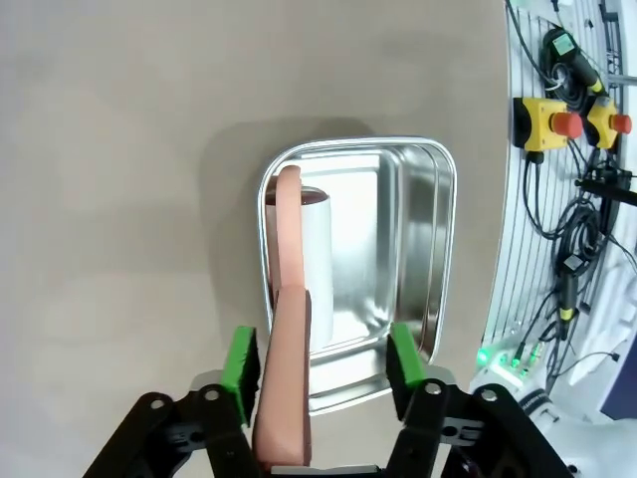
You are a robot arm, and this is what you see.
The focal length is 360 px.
Between the surface at <326, 429> and the surface at <180, 176>, the more distant from the lens is the surface at <326, 429>.
Comparing how far the surface at <548, 51> and the surface at <60, 100> are from the camera, the farther is the surface at <548, 51>.
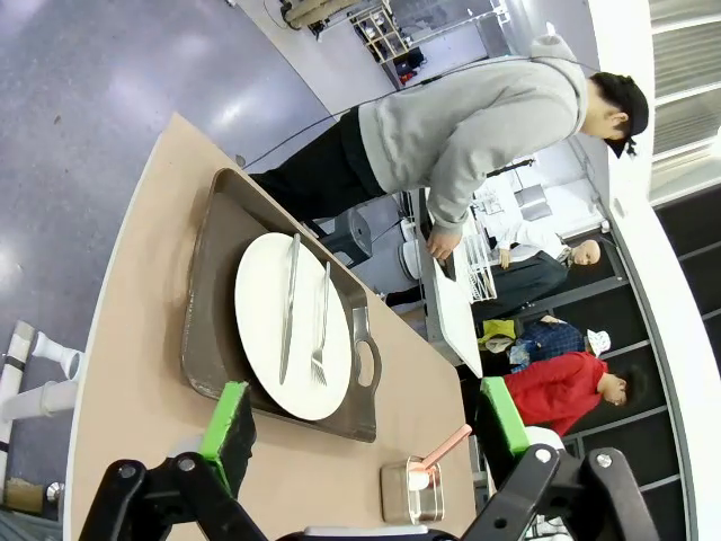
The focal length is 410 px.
Between the surface at <38, 227> and the surface at <621, 326>, the more distant from the lens is the surface at <621, 326>.
Comparing how far the surface at <408, 515> and the surface at <619, 278> are from the camera, the farther is the surface at <619, 278>.
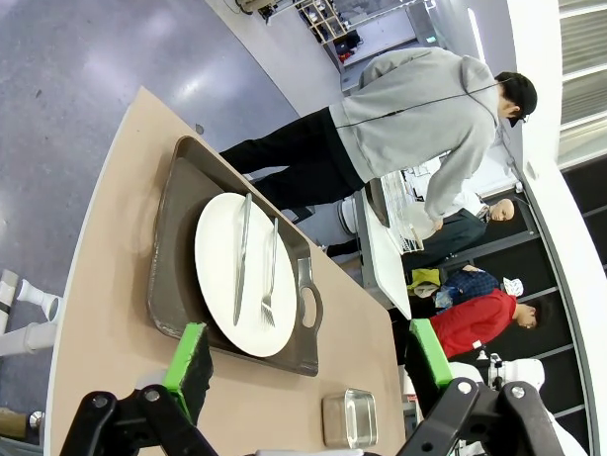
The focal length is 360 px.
Between the surface at <570, 296> and the surface at <601, 338>, the more distant from the lens is the surface at <570, 296>.
Comparing how far the surface at <301, 430> and the surface at <193, 316> are from the camera, the farther is the surface at <301, 430>.
